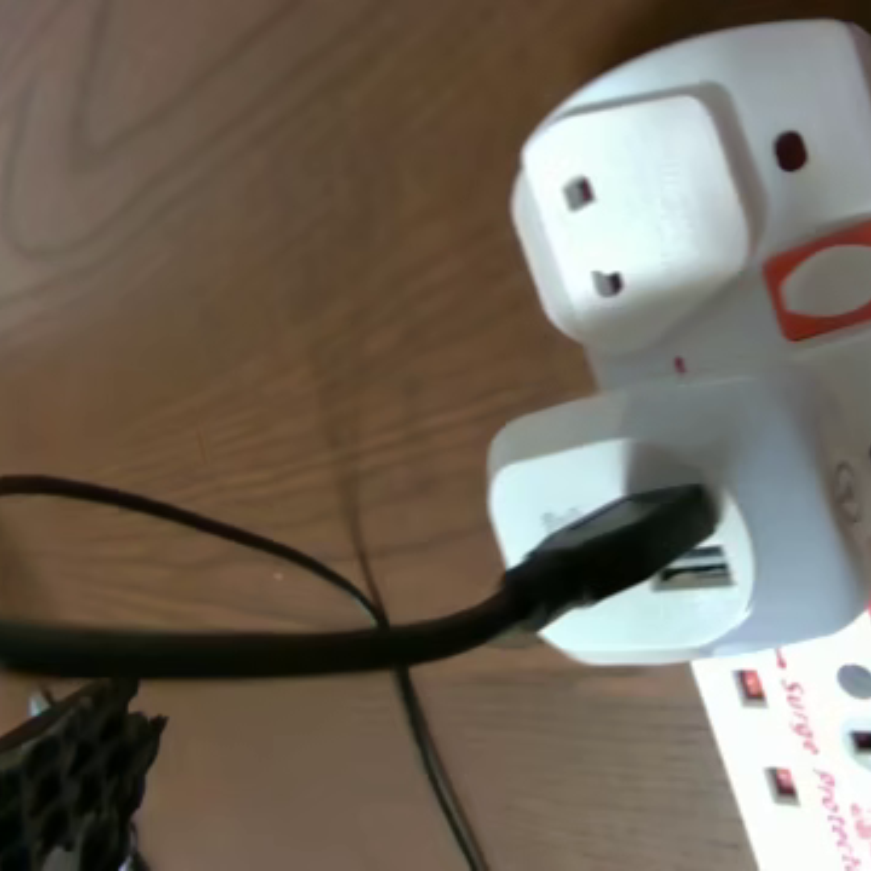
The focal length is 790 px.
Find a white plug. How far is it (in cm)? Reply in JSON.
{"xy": [639, 180], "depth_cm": 14.3}
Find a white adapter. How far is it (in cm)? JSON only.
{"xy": [794, 521], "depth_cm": 11.3}
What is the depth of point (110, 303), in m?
0.357
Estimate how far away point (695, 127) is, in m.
0.133
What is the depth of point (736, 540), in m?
0.116
